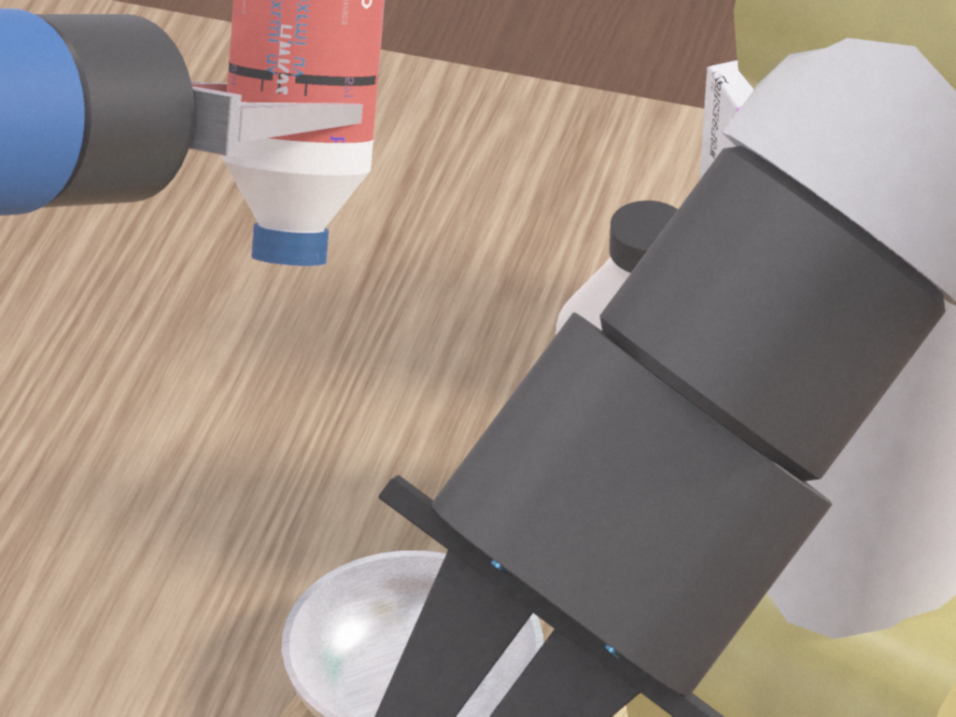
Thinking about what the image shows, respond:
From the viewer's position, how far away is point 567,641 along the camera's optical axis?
0.877 m

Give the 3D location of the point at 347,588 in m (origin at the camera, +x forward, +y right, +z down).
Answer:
(1.434, -0.052, 0.092)

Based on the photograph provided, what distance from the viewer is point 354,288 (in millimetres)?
1608

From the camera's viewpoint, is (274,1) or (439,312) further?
(439,312)

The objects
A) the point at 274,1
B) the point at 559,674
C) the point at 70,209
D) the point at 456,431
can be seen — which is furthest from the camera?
the point at 70,209

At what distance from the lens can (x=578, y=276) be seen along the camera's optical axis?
1616 mm

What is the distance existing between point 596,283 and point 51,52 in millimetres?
243

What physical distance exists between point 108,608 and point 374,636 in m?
0.111

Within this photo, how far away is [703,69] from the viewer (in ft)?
10.674

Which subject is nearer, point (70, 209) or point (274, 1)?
point (274, 1)

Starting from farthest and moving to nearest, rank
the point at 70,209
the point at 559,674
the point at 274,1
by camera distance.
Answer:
the point at 70,209
the point at 274,1
the point at 559,674

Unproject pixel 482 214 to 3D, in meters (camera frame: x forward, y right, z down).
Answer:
(1.648, 0.002, -0.066)

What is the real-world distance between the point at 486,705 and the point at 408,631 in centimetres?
5.1

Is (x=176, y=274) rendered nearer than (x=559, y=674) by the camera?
No

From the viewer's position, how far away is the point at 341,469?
59.81 inches

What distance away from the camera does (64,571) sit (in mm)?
1471

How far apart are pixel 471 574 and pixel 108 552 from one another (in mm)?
622

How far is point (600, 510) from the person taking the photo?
855 mm

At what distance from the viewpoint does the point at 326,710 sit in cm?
137.3

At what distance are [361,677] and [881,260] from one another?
2.016 ft

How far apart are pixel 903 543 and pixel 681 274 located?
10.91 inches

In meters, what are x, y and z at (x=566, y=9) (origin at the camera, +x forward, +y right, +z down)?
(3.319, 0.082, -0.323)

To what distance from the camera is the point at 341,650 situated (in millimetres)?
1429
